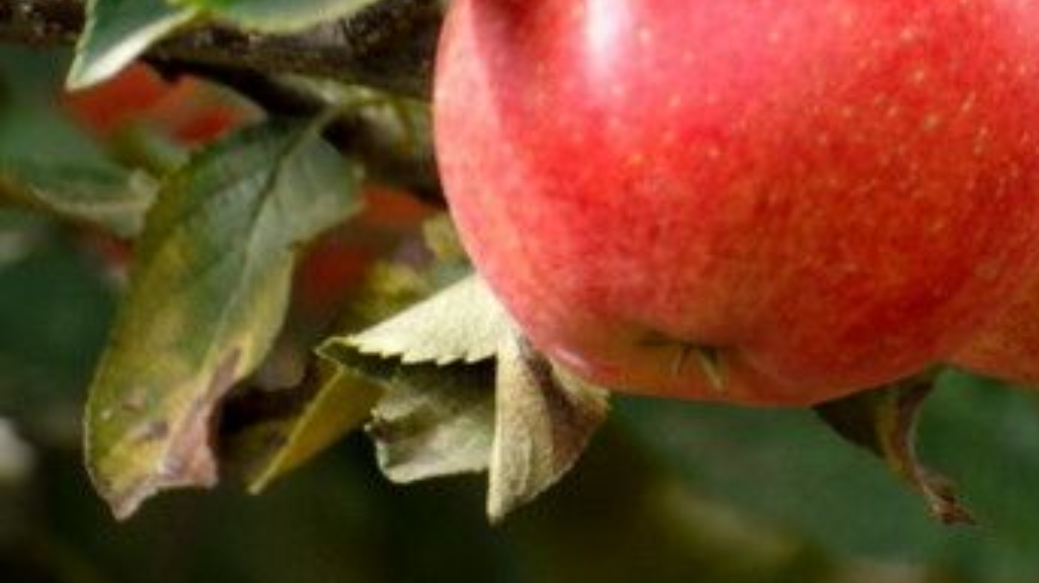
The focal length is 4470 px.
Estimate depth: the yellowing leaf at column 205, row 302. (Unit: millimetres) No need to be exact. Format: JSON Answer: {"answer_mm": 585}
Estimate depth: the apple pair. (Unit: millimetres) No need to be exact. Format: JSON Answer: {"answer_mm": 486}
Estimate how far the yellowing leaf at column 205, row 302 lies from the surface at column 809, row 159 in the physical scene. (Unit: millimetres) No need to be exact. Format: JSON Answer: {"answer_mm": 135}
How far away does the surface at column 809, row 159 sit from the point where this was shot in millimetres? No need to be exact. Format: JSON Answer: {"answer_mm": 483}
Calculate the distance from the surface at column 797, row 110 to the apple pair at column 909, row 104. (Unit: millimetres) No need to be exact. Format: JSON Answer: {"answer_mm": 13}
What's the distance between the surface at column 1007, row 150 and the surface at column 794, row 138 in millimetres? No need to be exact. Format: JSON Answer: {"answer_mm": 25}
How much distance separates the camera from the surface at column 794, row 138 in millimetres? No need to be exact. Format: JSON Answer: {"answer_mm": 482}
